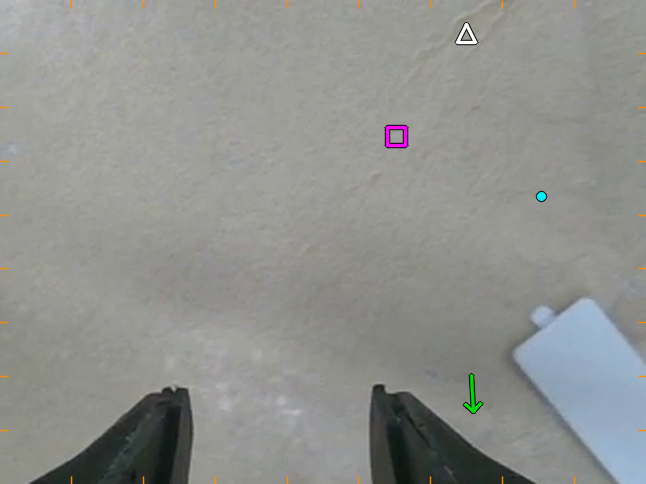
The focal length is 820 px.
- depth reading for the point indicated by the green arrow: 20.8 cm
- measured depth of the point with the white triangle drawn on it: 18.9 cm
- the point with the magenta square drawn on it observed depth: 19.3 cm
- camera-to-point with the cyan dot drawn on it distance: 19.7 cm
